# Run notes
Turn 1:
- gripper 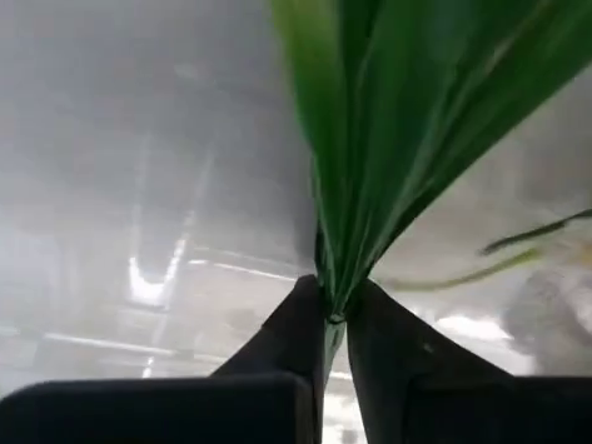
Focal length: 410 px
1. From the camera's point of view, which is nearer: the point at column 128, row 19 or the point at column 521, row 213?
The point at column 128, row 19.
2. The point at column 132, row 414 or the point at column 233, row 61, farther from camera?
The point at column 233, row 61.
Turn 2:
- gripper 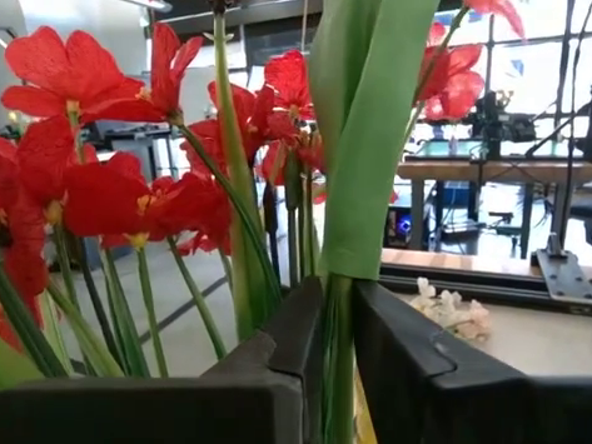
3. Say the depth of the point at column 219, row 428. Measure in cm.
About 3.6 centimetres.
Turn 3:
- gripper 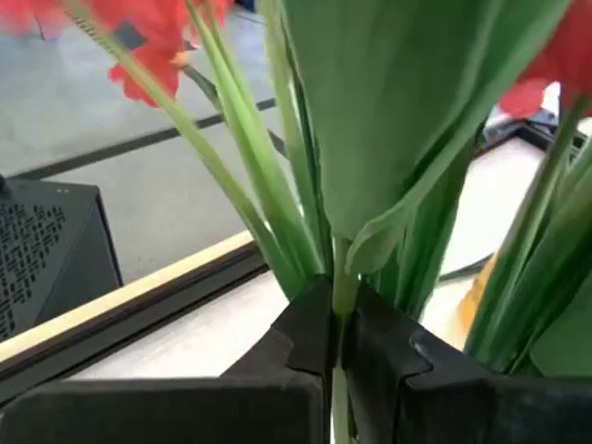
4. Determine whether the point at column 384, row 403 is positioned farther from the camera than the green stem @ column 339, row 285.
No.
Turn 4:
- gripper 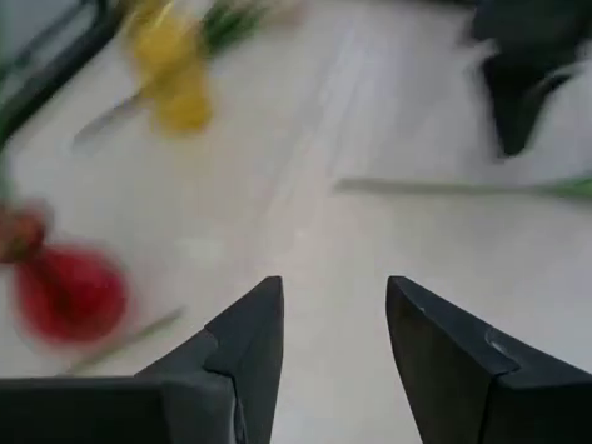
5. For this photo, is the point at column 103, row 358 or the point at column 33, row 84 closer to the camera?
The point at column 103, row 358.
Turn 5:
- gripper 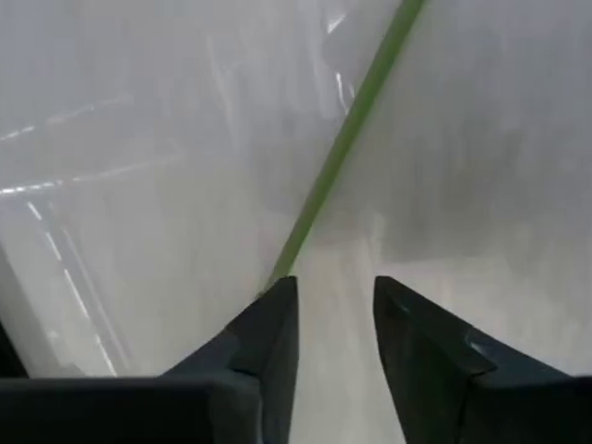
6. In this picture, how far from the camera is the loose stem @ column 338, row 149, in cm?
About 11.7 centimetres.
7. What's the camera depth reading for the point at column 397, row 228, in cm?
About 12.1 centimetres.
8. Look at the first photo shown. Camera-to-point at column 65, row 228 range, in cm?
About 11.4 centimetres.
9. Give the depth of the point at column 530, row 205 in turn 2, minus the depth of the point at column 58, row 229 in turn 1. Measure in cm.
244.9 centimetres.
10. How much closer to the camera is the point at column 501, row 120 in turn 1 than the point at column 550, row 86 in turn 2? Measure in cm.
264.0 centimetres.
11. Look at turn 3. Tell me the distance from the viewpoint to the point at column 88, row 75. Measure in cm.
About 217.1 centimetres.
